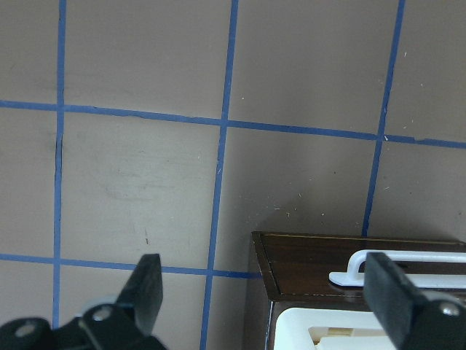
distance left right from fingers to the handle (cm)? Tell me briefly.
Roughly 11 cm to the right.
What is the remaining forward travel for the fingers to reach the handle (cm)? Tell me briefly.
About 20 cm along the axis.
